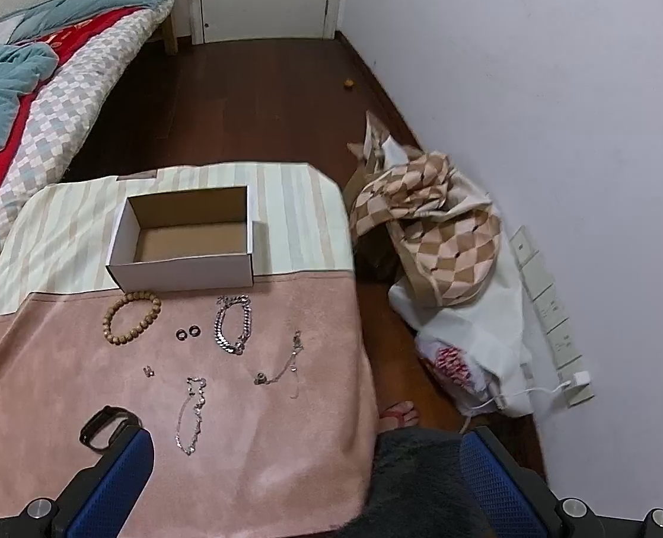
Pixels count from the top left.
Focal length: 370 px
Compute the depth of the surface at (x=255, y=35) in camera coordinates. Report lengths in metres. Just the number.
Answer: 2.079
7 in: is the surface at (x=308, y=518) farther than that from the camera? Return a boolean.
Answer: True
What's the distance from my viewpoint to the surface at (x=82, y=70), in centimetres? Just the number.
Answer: 80.1
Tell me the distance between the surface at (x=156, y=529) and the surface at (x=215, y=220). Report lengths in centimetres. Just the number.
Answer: 42.0
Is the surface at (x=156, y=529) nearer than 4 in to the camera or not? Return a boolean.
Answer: False
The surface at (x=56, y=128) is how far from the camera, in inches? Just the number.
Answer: 25.2
